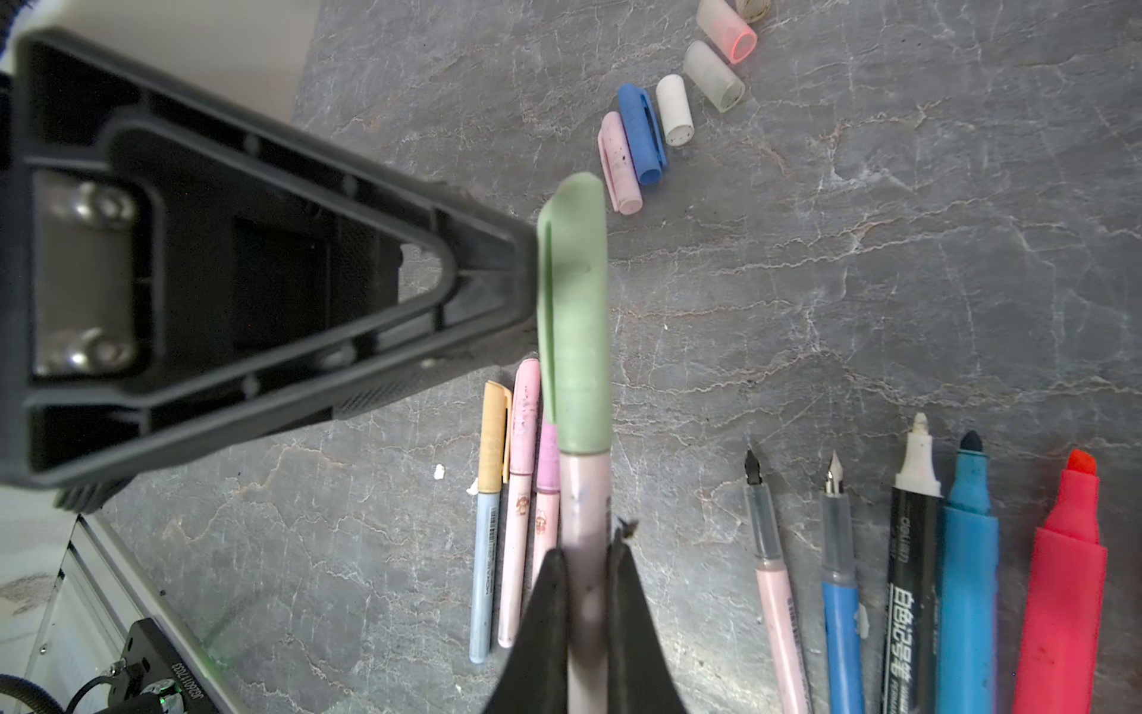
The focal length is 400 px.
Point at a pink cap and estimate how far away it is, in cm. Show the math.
Pixel: (620, 177)
Endpoints: (604, 116), (629, 214)
Size in pixels = sqrt((629 - 604)^2 + (214 - 116)^2) = 101 px
Real size: about 5.9 cm
Distance from the camera = focal length * real size / size in pixels = 400 * 5.9 / 101 = 23.4 cm
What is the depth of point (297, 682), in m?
0.276
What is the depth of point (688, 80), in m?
0.227
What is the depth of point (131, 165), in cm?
6.4
